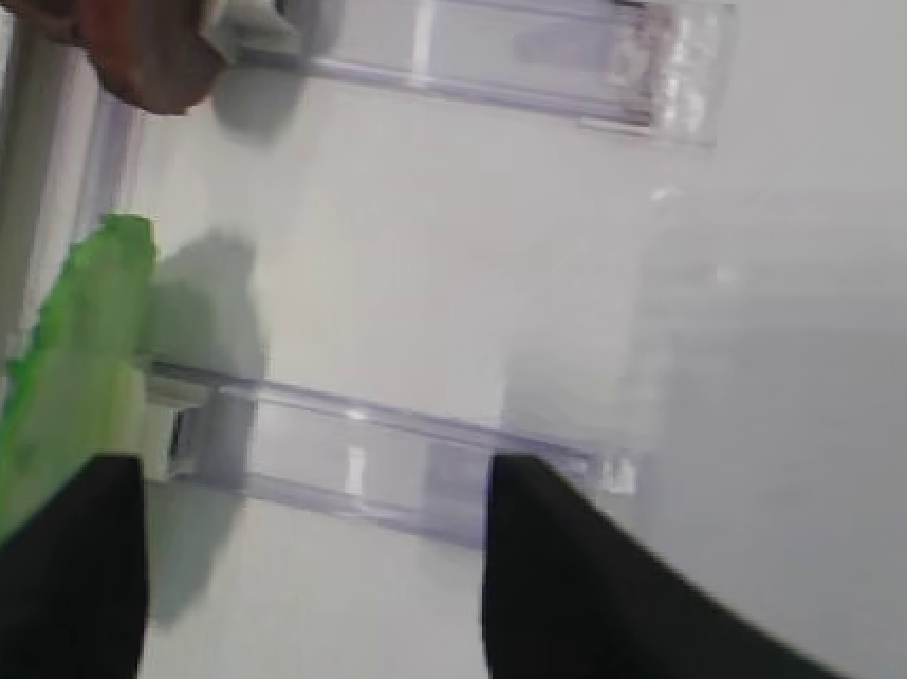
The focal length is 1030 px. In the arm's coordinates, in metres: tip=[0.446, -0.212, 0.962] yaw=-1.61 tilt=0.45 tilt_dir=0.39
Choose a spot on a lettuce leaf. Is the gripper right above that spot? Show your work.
Lettuce leaf: at (79, 386)
Where the gripper would land: (430, 415)
Error right in the image ~ -0.075 m
Error up in the image ~ 0.010 m
Image right, in the arm's axes = (cos(yaw), sin(yaw)) = (cos(-1.61), sin(-1.61)) = (-0.039, -0.999)
Image up, in the arm's axes = (-sin(yaw), cos(yaw)) = (0.999, -0.039)
Move = error right * image right + error up * image up = -0.075 * (-0.039, -0.999) + 0.010 * (0.999, -0.039) = (0.013, 0.075) m
Target = tip + move = (0.446, -0.212) + (0.013, 0.075) = (0.459, -0.137) m
Distance to move = sqrt(0.013**2 + 0.075**2) = 0.076 m
Lined up (within 0.02 m)? 0.076 >= 0.02, so no
